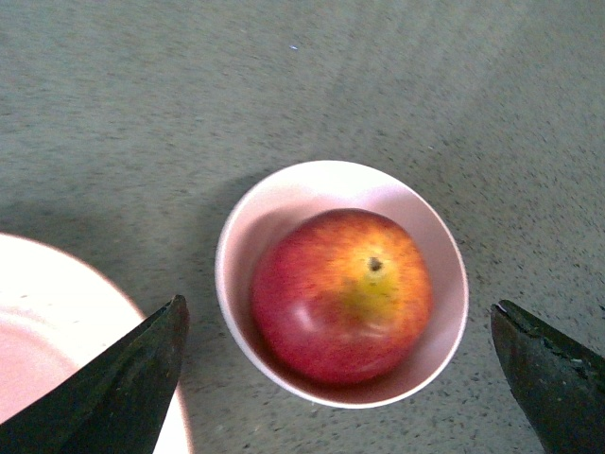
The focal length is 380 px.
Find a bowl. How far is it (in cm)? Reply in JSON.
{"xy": [260, 222], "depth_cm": 18.7}
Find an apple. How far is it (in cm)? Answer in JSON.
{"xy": [340, 294], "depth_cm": 13.9}
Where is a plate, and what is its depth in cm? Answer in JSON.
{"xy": [28, 306], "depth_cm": 17.2}
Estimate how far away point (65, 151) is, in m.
0.222
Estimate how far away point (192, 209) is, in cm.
21.9
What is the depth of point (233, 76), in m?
0.277
